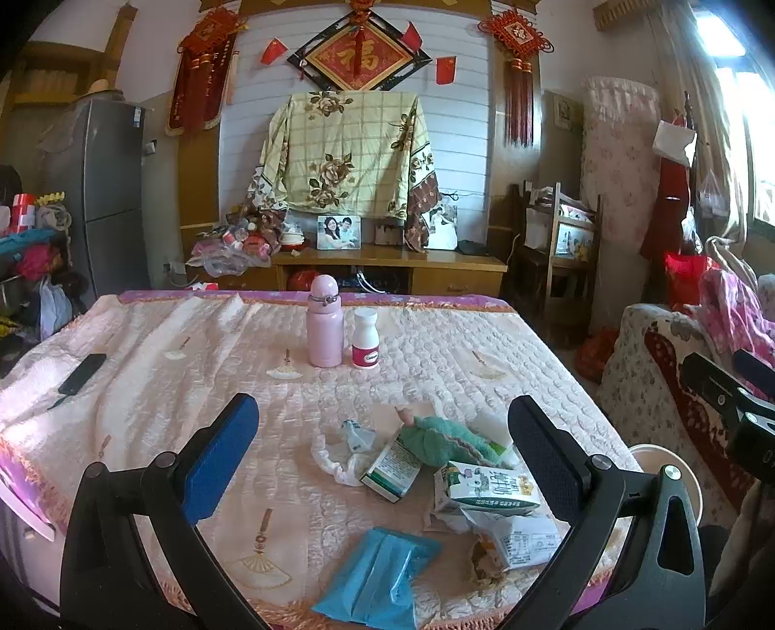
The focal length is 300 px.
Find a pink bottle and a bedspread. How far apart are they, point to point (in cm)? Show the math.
Pink bottle: at (324, 305), depth ≈ 49.1 cm
Bedspread: at (144, 403), depth ≈ 38.1 cm
Difference in the image plane ≈ 36.3 cm
Depth difference = 49.1 - 38.1 = 11.0 cm
Total distance = sqrt(difference in the image plane^2 + depth difference^2) = sqrt(36.3^2 + 11.0^2) = 37.9 cm
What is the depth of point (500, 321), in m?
0.766
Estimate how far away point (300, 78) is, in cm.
134.1
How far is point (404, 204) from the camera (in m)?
1.489
